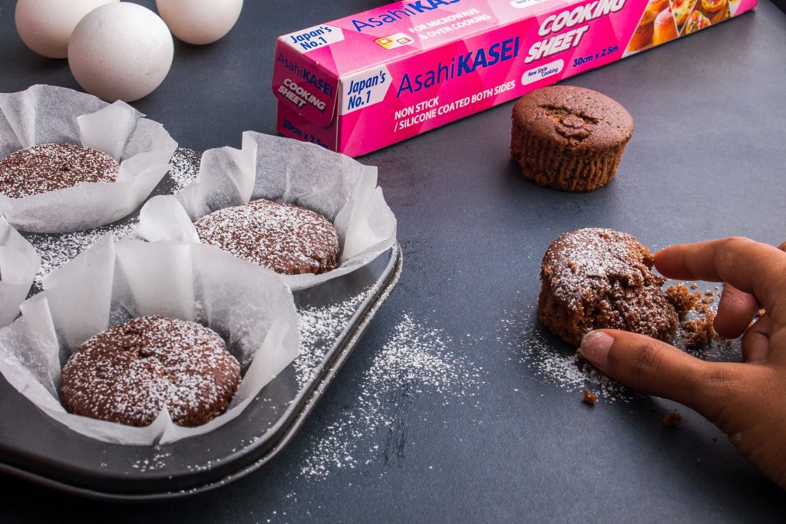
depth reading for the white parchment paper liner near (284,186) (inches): 22.3
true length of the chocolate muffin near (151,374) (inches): 2.7
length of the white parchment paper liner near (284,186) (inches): 4.5
